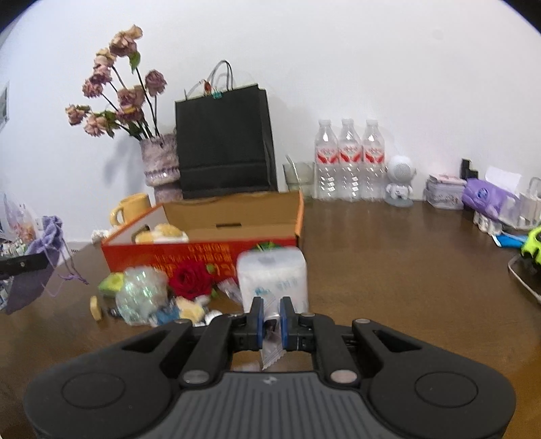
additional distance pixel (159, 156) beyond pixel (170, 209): 8.6 cm.
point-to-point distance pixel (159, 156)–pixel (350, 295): 62.7 cm.
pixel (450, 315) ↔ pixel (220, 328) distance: 28.1 cm.
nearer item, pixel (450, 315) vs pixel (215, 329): Pixel (215, 329).
